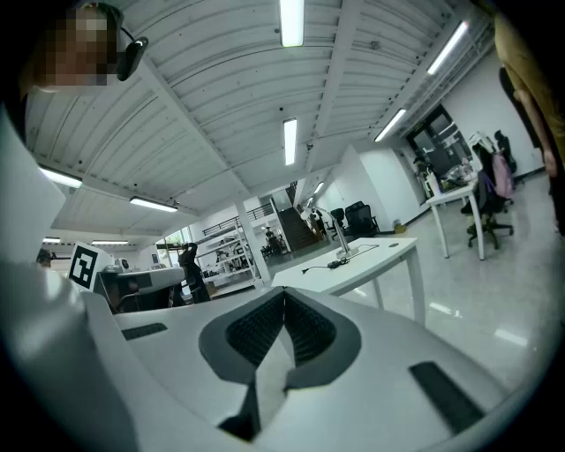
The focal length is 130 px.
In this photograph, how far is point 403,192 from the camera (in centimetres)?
307.8

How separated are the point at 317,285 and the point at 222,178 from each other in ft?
10.94

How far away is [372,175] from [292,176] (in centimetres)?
240.5

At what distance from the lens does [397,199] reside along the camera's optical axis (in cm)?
307.0

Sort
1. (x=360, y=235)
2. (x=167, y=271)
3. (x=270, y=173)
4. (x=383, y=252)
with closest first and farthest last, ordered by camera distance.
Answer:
(x=167, y=271)
(x=383, y=252)
(x=360, y=235)
(x=270, y=173)

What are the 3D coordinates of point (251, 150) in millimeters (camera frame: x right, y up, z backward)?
(-685, 1509, -2563)

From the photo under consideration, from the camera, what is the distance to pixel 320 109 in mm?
1979

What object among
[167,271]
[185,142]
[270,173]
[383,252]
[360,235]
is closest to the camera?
[167,271]

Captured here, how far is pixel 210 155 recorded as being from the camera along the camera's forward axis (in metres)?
2.22

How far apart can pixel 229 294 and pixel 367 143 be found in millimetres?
6055

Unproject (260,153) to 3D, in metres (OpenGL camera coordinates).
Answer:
(-0.511, 1.545, -2.762)

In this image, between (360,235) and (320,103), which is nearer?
(320,103)

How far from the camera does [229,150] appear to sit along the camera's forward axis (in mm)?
2313

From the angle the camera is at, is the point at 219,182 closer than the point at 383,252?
No

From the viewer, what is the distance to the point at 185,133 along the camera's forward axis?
1542 millimetres

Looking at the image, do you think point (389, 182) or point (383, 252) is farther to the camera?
point (389, 182)

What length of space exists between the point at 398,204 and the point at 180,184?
5.65 metres

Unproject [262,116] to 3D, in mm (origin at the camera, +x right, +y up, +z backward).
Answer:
(-349, 1744, -1856)

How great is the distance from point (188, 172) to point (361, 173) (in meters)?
4.44

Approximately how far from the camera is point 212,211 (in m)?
4.17

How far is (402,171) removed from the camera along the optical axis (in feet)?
10.33

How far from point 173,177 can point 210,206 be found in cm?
199.7

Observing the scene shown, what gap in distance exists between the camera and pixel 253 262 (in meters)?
3.90
